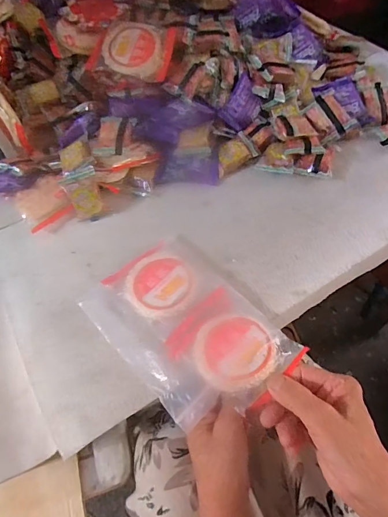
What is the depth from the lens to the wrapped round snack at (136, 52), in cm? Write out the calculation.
Opposite edges: (97, 42), (171, 58)
Real size across the view ≈ 10.4 cm
Size in the image = √((171 − 97)² + (58 − 42)²) = 76 px
Focal length ≈ 370 px
Depth = focal length × real size / size in the image = 370 × 10.4 / 76 = 50.6 cm
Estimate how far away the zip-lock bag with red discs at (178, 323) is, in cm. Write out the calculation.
Opposite edges: (128, 264), (256, 402)
Real size across the view ≈ 19.4 cm
Size in the image = √((256 − 128)² + (402 − 264)²) = 188 px
Depth = focal length × real size / size in the image = 370 × 19.4 / 188 = 38.2 cm
